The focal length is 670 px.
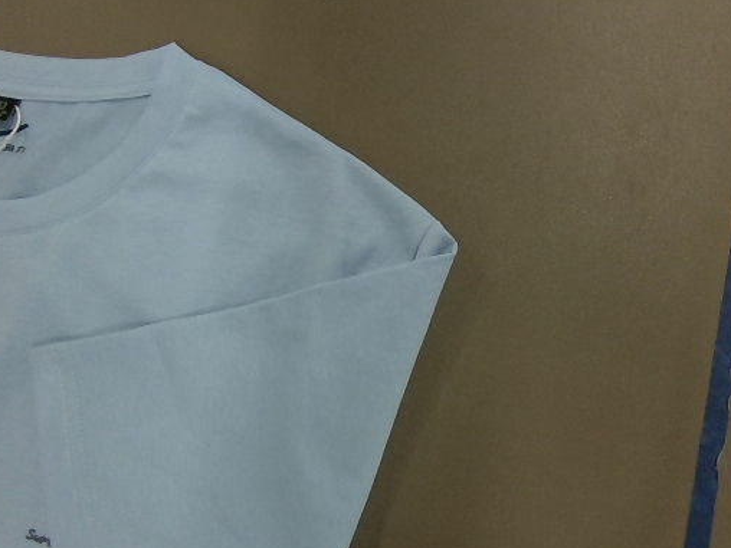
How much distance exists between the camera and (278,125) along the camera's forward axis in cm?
32.9

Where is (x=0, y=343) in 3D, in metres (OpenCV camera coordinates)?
(-0.176, 0.033, 0.329)

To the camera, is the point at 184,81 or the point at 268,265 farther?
the point at 184,81

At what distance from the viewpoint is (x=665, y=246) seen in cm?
29.6

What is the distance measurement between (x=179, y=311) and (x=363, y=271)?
0.09 metres

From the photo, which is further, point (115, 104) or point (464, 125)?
point (115, 104)

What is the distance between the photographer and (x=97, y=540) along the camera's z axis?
0.992 feet

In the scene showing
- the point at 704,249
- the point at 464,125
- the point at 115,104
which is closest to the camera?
the point at 704,249

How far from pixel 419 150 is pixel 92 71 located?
17.4 cm

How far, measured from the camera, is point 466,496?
28.7 cm

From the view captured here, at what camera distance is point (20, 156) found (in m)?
0.35

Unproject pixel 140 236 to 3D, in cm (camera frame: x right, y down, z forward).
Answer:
(-10.9, -1.8, 33.0)

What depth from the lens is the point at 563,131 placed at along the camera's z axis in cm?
31.2

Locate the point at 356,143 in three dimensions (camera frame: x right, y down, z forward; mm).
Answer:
(-4, -64, 325)

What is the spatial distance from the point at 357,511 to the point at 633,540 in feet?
0.39

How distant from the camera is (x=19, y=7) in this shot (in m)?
0.36

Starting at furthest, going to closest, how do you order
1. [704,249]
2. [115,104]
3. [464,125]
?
[115,104] → [464,125] → [704,249]

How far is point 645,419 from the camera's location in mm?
283

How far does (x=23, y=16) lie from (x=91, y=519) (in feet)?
0.86

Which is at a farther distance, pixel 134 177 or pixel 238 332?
pixel 134 177

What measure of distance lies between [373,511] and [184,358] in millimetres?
111

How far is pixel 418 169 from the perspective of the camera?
318 millimetres

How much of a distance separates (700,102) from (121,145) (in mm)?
281
